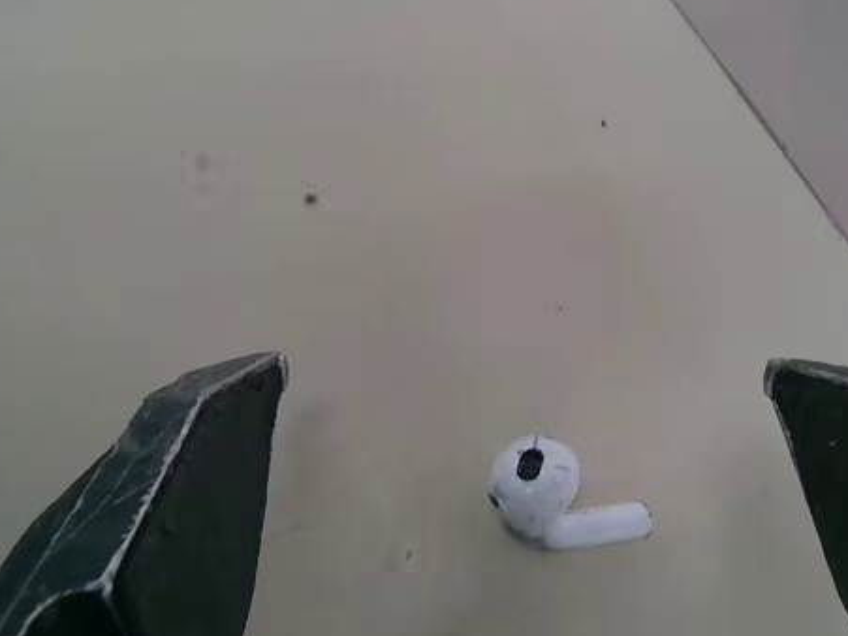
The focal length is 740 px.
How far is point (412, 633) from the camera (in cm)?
10.3
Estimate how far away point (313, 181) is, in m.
0.134
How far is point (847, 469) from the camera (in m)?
0.084
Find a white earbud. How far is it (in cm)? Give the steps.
Position in the image: (538, 475)
Opposite edges: (497, 458), (610, 542)
Size in the image = sqrt((610 - 497)**2 + (542 - 458)**2) = 141 px
Physical size ~ 2.2 cm
Depth = focal length * physical size / size in the image = 740 * 2.2 / 141 = 11.5 cm
